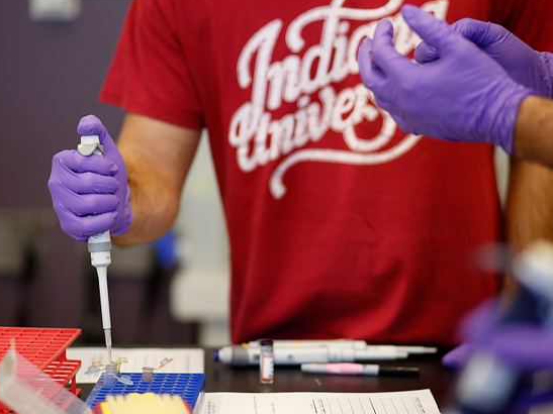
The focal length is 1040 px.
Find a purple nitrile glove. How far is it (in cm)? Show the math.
Position in the image: (441, 86)
Edge pixels: (362, 43), (514, 122)
Size in pixels = sqrt((514 - 362)**2 + (122 - 43)**2) = 171 px
Real size ~ 16.7 cm
Depth = focal length * real size / size in pixels = 1040 * 16.7 / 171 = 101.6 cm
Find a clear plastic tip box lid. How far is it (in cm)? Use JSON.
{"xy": [43, 401], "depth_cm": 92.9}
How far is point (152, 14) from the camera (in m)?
1.50
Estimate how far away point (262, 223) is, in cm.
145.8
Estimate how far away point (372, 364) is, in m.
1.24
